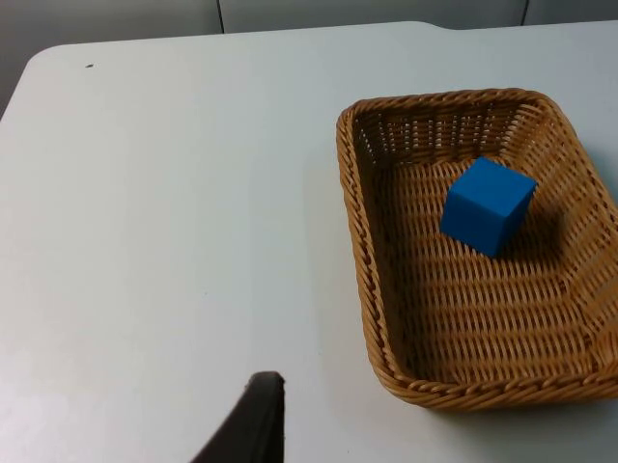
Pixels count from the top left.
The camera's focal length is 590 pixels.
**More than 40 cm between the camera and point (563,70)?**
Yes

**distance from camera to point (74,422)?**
42.6 cm

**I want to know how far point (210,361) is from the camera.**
45.3 cm

